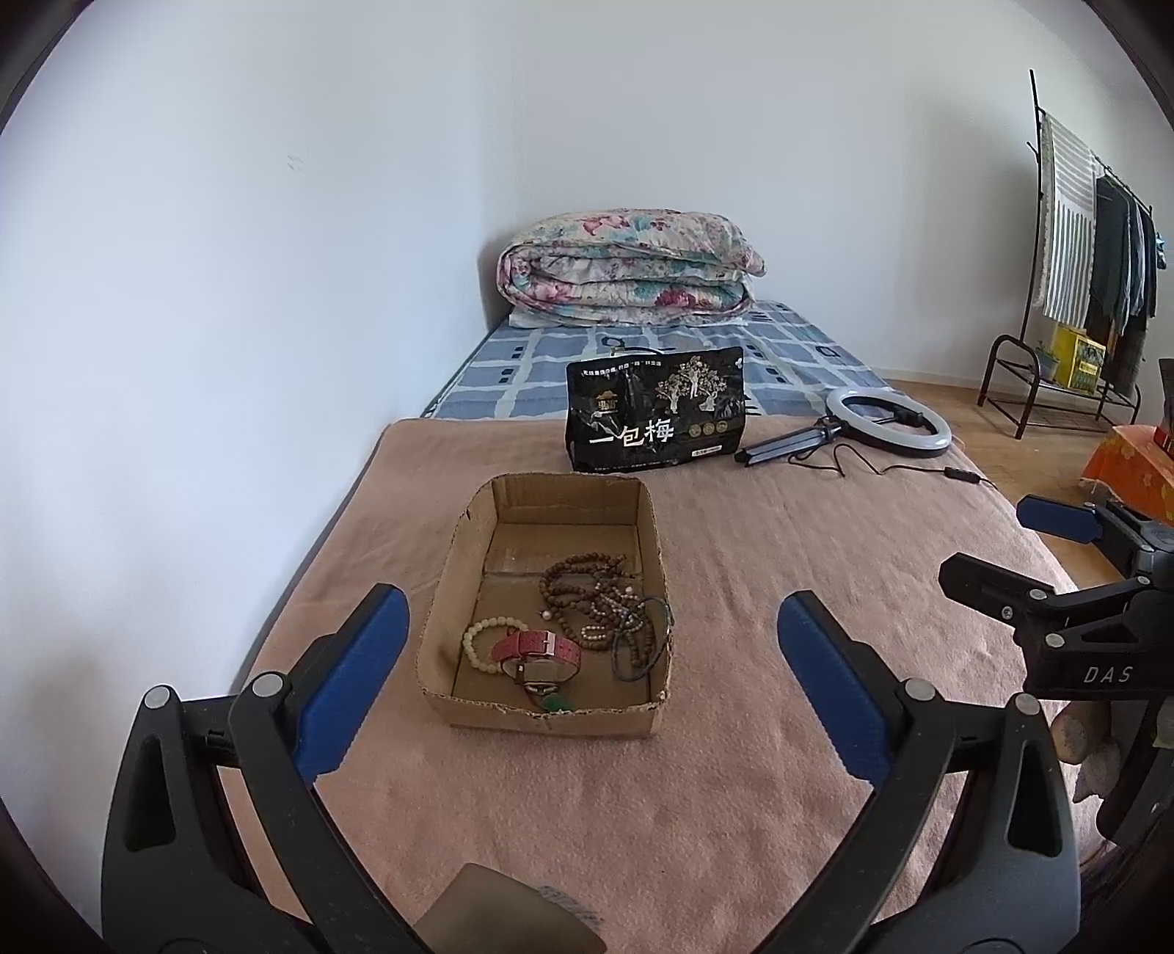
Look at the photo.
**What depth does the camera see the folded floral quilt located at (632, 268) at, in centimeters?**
115.1 cm.

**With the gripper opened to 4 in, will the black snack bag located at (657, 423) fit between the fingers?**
Nope.

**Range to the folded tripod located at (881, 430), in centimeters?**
61.0 cm.

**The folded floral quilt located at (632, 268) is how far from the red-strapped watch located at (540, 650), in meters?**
1.093 m.

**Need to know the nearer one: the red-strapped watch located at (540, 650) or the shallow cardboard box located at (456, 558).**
The red-strapped watch.

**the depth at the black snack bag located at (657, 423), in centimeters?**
56.6 cm.

